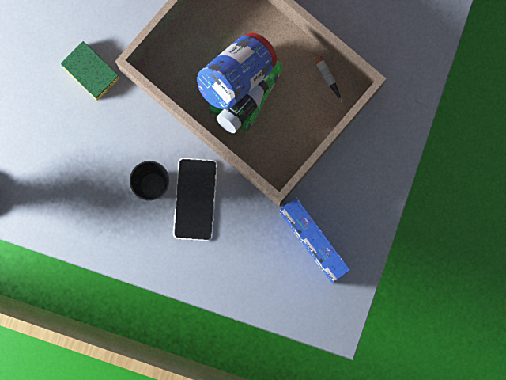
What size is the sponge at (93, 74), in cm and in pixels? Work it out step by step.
True size ~ 9.9 cm
Endpoints: (71, 52), (108, 89)
Apparent size = sqrt((108 - 71)**2 + (89 - 52)**2) = 52 px
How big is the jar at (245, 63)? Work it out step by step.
True size ~ 15.7 cm
Endpoints: (204, 98), (270, 43)
Apparent size = sqrt((270 - 204)**2 + (98 - 43)**2) = 86 px
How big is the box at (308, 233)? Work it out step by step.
True size ~ 16.4 cm
Endpoints: (287, 204), (340, 276)
Apparent size = sqrt((340 - 287)**2 + (276 - 204)**2) = 89 px
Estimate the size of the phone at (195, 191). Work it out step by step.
True size ~ 15.2 cm
Endpoints: (192, 239), (198, 159)
Apparent size = sqrt((198 - 192)**2 + (239 - 159)**2) = 80 px
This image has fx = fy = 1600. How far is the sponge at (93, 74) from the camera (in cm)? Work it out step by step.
Distance = focal length * true size / apparent size = 1600 * 9.9 / 52 = 304.6 cm
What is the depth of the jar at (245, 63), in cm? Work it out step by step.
Distance = focal length * true size / apparent size = 1600 * 15.7 / 86 = 292.1 cm
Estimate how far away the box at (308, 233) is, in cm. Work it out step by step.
Distance = focal length * true size / apparent size = 1600 * 16.4 / 89 = 294.8 cm
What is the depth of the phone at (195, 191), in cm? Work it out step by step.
Distance = focal length * true size / apparent size = 1600 * 15.2 / 80 = 304.0 cm
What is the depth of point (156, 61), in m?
3.065
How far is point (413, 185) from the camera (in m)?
3.731
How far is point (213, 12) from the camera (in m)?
3.073
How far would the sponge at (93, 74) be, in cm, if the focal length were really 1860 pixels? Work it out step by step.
Distance = focal length * true size / apparent size = 1860 * 9.9 / 52 = 354.1 cm
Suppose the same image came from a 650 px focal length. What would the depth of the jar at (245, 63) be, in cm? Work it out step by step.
Distance = focal length * true size / apparent size = 650 * 15.7 / 86 = 118.7 cm
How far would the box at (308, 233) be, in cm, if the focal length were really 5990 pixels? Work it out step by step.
Distance = focal length * true size / apparent size = 5990 * 16.4 / 89 = 1103.8 cm
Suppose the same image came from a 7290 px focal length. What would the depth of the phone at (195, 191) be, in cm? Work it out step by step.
Distance = focal length * true size / apparent size = 7290 * 15.2 / 80 = 1385.1 cm
